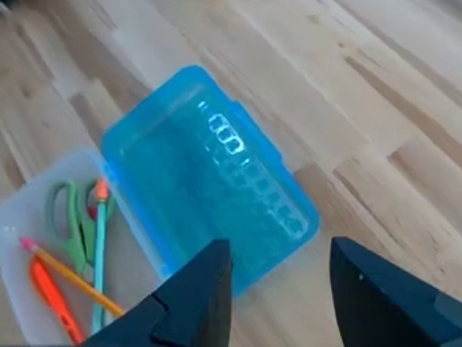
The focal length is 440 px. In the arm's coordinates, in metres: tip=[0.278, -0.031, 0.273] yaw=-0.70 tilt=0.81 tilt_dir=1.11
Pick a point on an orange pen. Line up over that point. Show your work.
Orange pen: at (49, 290)
Spot straight below the gripper: (343, 341)
Gap right in the image ≈ -0.279 m
Gap up in the image ≈ 0.050 m
Image right, in the arm's axes = (cos(yaw), sin(yaw)) = (cos(-0.70), sin(-0.70)) = (0.765, -0.644)
Image up, in the arm's axes = (-sin(yaw), cos(yaw)) = (0.644, 0.765)
Move = gap right * image right + gap up * image up = -0.279 * (0.765, -0.644) + 0.050 * (0.644, 0.765) = (-0.181, 0.218) m
Goal = tip + move = (0.278, -0.031) + (-0.181, 0.218) = (0.097, 0.187) m
Distance to move = sqrt((-0.181)^2 + 0.218^2) = 0.283 m
Already lined up (within 0.02 m)? 0.283 >= 0.02, so no
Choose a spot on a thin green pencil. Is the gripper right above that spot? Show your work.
Thin green pencil: at (97, 250)
Spot straight below the gripper: (343, 341)
Gap right in the image ≈ -0.221 m
Gap up in the image ≈ 0.083 m
Image right, in the arm's axes = (cos(yaw), sin(yaw)) = (cos(-0.70), sin(-0.70)) = (0.765, -0.644)
Image up, in the arm's axes = (-sin(yaw), cos(yaw)) = (0.644, 0.765)
Move = gap right * image right + gap up * image up = -0.221 * (0.765, -0.644) + 0.083 * (0.644, 0.765) = (-0.116, 0.206) m
Goal = tip + move = (0.278, -0.031) + (-0.116, 0.206) = (0.162, 0.175) m
Distance to move = sqrt((-0.116)^2 + 0.206^2) = 0.236 m
Lined up (within 0.02 m)? 0.236 >= 0.02, so no
